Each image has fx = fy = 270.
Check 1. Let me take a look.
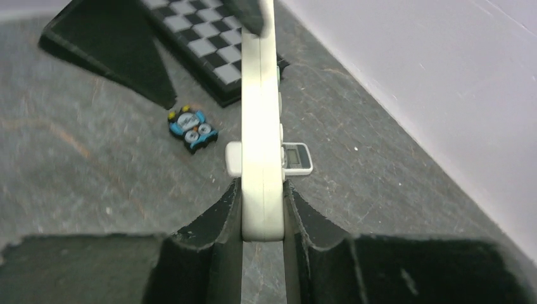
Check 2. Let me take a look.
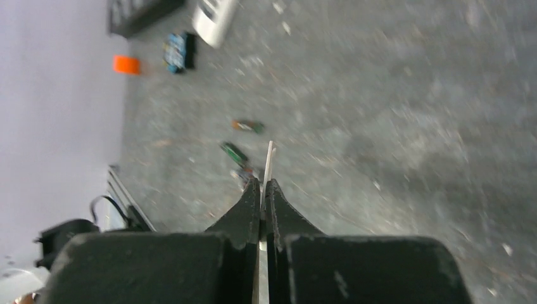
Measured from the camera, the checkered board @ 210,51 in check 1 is 47 cm away.
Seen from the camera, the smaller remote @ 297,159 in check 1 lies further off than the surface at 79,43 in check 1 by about 27 cm.
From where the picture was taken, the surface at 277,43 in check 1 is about 61 cm away.
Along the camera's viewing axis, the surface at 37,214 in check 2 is 66 cm out.
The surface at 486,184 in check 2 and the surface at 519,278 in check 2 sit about 5 cm from each other.
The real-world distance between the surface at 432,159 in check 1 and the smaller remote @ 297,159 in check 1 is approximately 31 cm.
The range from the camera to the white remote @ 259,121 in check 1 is 14 cm.
